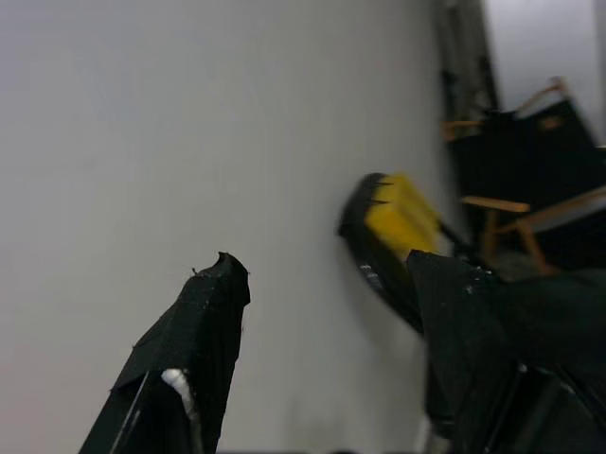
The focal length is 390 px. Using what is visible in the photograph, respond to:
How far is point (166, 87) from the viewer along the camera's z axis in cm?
42.6

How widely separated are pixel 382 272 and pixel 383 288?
0.080 ft

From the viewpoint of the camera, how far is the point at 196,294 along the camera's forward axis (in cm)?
8.0

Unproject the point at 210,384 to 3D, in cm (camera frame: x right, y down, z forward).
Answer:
(-1.8, 3.0, 7.4)

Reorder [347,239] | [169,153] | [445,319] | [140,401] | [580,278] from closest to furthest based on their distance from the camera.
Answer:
[140,401], [445,319], [169,153], [347,239], [580,278]

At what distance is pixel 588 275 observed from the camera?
0.830 m

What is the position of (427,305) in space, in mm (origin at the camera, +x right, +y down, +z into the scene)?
(29, 19, 94)

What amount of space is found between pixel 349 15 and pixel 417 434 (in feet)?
3.284

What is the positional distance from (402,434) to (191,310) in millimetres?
949

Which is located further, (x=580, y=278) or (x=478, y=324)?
(x=580, y=278)

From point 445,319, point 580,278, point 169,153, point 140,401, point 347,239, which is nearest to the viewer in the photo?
point 140,401

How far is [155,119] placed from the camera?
41.1 cm

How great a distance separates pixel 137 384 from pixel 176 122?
41.6 cm

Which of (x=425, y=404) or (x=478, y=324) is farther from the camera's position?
(x=425, y=404)

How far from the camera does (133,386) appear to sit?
0.061m

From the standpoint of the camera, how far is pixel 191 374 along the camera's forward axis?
2.52 inches

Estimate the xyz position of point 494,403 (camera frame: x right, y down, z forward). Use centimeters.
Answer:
(3.2, 3.0, 6.6)

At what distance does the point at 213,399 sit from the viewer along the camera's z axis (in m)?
0.075

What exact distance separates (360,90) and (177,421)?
0.892m

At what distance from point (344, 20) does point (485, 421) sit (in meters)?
0.927

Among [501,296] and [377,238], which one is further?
[377,238]

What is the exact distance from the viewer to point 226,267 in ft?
0.306

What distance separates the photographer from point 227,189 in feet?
1.603
